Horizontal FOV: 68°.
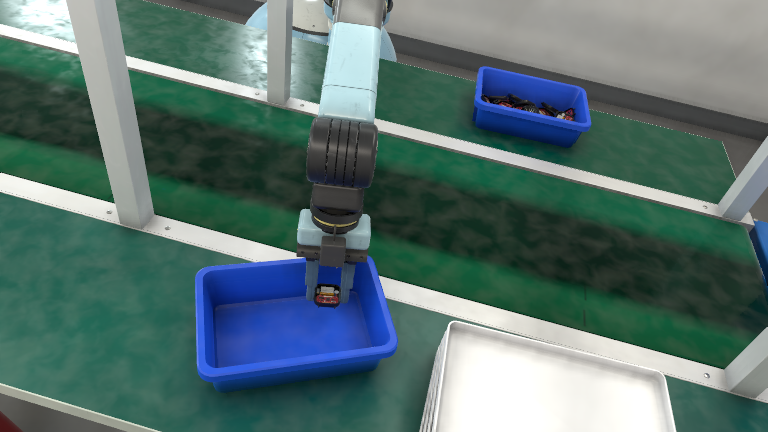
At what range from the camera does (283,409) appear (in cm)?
75.4

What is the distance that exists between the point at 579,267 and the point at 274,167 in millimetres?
603

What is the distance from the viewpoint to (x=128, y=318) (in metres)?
0.821

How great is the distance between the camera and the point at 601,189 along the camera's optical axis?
1.217 meters

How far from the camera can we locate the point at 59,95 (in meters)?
1.187

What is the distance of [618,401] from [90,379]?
27.30 inches

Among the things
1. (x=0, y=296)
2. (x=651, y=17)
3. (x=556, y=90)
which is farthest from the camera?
(x=651, y=17)

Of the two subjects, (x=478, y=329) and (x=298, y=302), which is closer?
(x=478, y=329)

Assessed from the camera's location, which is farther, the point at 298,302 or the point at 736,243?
the point at 736,243

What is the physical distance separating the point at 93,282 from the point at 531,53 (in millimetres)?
2602

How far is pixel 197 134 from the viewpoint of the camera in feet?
3.796

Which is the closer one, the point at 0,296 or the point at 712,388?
the point at 0,296

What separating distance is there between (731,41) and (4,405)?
125.03 inches

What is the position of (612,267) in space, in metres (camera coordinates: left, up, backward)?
(-0.418, -0.094, -1.045)

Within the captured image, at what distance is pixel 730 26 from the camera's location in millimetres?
2667

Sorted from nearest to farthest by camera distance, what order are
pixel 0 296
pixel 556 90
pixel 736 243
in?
pixel 0 296, pixel 736 243, pixel 556 90

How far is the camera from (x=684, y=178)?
1.282 metres

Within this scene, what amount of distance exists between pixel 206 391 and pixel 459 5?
2569mm

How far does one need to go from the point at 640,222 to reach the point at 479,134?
0.387 metres

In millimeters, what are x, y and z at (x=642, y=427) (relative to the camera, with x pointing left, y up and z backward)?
(-331, -271, -732)

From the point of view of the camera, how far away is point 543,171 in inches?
48.14

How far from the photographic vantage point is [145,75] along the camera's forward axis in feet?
4.215

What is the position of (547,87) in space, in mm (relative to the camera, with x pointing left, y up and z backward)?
(-393, 308, -1373)
